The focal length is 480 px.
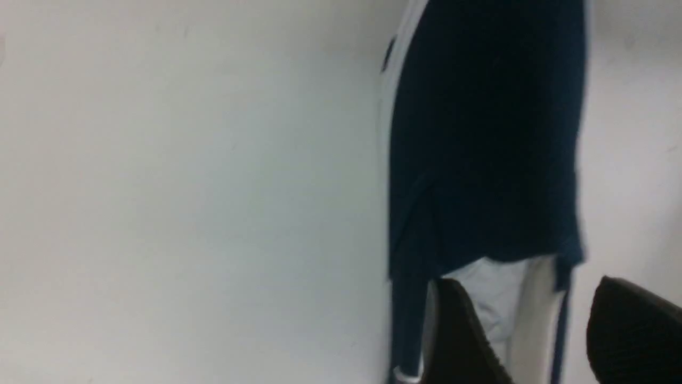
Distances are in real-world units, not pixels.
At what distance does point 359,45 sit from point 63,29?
0.157 meters

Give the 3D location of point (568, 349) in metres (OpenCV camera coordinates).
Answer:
(0.125, 0.084, 0.269)

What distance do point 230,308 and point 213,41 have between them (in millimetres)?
144

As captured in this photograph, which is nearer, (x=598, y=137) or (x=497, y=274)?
(x=497, y=274)

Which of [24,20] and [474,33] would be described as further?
[24,20]

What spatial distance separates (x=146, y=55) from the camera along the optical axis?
0.257 m

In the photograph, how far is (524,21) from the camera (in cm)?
20.5

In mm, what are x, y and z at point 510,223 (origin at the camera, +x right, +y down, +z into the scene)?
(65, 10, 188)

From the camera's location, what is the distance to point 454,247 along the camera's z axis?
0.203 m

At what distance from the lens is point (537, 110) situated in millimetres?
197

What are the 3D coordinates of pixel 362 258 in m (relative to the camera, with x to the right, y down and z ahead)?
(0.010, 0.034, 0.264)

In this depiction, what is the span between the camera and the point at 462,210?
0.203 metres

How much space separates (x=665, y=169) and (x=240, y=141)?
0.236 metres

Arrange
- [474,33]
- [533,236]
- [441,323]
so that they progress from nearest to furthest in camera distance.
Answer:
1. [441,323]
2. [533,236]
3. [474,33]

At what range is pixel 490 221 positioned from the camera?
0.637 feet

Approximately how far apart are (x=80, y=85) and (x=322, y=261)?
159 mm

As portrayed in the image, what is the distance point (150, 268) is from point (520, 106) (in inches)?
7.92

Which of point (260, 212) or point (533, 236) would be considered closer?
point (533, 236)

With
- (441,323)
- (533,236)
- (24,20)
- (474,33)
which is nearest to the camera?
(441,323)

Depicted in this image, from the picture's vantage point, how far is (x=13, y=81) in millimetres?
256

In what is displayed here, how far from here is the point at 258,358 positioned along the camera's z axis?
26.2cm

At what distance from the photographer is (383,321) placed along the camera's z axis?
0.265m
